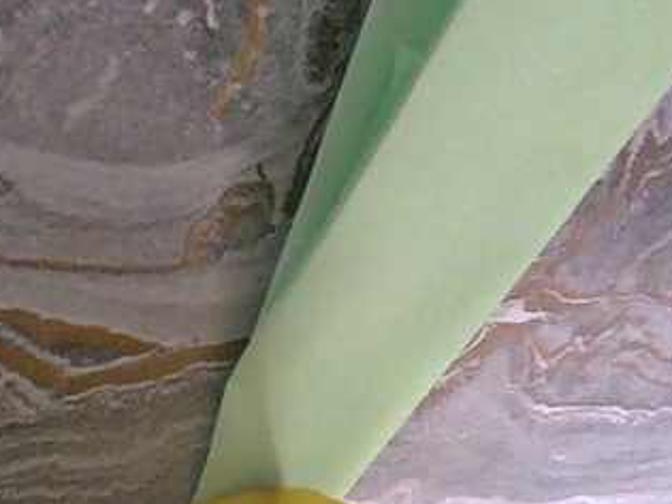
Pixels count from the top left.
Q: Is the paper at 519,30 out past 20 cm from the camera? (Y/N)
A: N
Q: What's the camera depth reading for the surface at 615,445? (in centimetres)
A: 13.9 cm
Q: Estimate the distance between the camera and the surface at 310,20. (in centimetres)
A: 7.4 cm
